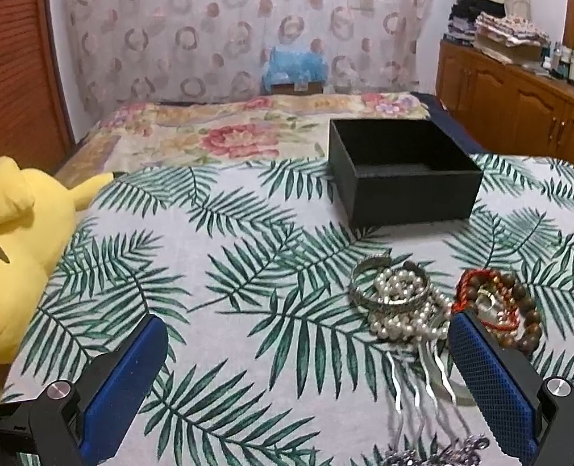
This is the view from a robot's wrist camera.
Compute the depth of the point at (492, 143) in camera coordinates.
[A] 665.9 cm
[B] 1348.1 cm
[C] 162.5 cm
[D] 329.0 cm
C

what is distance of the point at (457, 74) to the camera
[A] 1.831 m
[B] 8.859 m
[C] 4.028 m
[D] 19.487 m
A

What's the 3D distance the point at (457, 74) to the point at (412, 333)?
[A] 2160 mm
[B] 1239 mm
A

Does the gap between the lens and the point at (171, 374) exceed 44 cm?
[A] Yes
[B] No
B

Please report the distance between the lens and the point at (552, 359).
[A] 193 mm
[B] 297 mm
A

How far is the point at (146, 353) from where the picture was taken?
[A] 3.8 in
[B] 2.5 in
A

